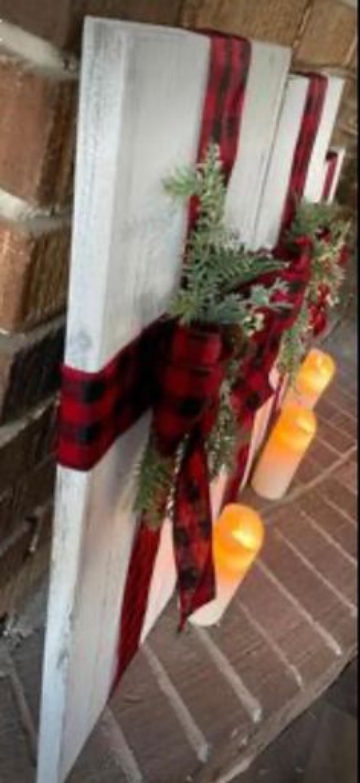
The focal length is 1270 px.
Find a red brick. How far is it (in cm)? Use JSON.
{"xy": [197, 679], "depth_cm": 113.7}
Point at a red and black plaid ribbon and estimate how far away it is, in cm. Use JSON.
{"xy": [194, 461], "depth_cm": 90.1}
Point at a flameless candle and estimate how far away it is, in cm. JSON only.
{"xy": [231, 557], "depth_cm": 115.1}
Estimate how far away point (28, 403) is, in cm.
93.6
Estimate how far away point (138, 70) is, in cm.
72.7
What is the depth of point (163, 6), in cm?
85.6
